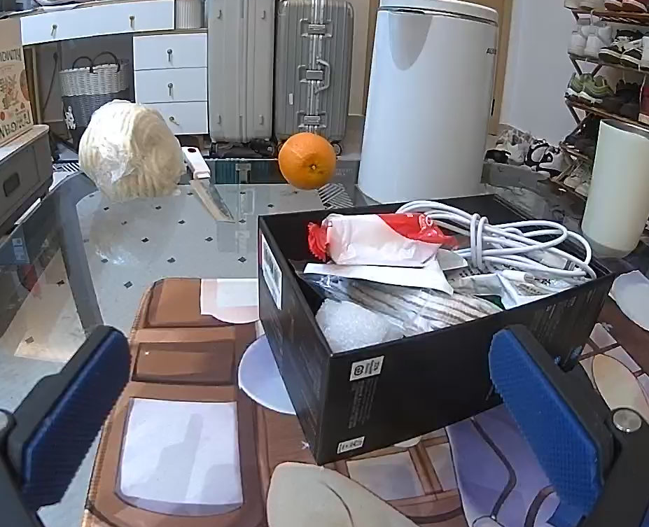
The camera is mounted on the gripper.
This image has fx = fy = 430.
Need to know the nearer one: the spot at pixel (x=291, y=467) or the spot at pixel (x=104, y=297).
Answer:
spot at pixel (x=291, y=467)
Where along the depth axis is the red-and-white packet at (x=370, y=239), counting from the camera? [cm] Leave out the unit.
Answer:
20.1
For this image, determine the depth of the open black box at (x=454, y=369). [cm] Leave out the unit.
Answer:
18.0
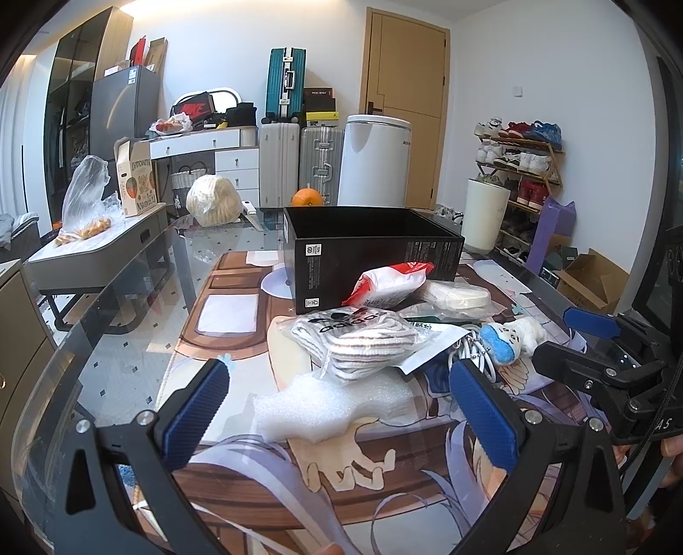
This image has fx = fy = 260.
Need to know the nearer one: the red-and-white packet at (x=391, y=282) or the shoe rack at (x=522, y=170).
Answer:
red-and-white packet
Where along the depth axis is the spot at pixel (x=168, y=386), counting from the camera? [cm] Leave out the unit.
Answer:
14.7
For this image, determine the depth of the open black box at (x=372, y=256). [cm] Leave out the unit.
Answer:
23.6
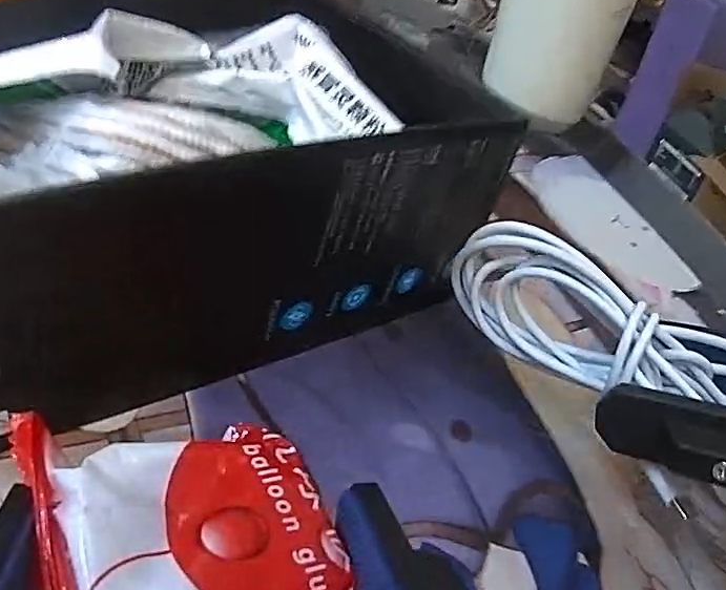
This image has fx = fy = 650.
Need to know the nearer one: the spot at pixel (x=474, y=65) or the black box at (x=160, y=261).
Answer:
black box at (x=160, y=261)
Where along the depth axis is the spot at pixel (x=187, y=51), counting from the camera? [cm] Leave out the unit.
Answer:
16.9
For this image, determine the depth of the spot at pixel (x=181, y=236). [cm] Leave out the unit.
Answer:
12.8
